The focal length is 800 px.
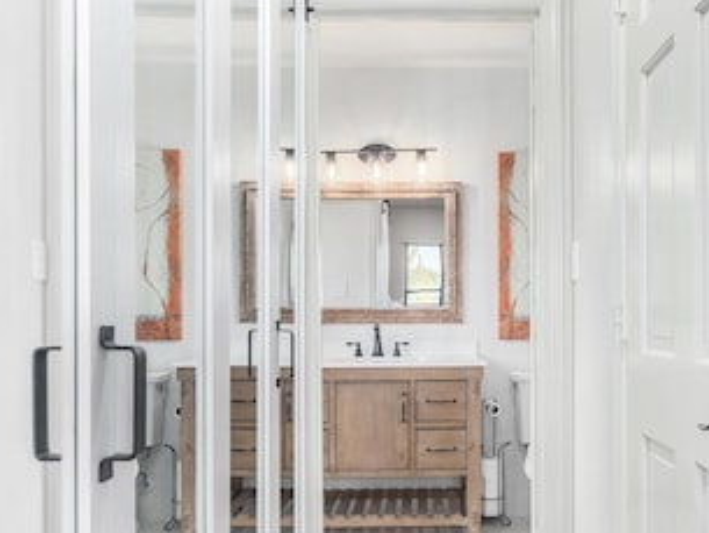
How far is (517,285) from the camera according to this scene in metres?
4.17

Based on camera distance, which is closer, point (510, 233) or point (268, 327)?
point (268, 327)

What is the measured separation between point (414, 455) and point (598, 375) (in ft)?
5.74

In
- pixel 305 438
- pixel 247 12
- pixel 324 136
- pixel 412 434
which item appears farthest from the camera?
pixel 324 136

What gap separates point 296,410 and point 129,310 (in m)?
1.39

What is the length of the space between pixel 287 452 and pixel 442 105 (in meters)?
2.58

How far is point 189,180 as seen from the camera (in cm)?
125

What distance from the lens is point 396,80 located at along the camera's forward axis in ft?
14.2

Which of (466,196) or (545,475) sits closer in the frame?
(545,475)

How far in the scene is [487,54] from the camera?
420cm

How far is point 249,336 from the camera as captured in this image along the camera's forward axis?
180 centimetres

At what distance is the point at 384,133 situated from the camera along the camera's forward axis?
14.2 feet

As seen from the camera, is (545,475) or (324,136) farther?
(324,136)

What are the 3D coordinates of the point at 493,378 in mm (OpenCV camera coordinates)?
(742, 590, 4156)

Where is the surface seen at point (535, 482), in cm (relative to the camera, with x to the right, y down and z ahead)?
(58, 69, 250)

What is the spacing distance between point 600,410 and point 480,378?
1.62m

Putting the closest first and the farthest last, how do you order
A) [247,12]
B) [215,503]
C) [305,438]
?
[215,503]
[247,12]
[305,438]

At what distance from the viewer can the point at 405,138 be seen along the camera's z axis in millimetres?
4321

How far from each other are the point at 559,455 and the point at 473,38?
233 centimetres

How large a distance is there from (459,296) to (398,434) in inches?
35.0

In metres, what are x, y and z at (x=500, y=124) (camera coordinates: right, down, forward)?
(0.79, -0.76, 4.26)

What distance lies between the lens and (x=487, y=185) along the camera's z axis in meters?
4.25

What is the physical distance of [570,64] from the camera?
7.99 feet
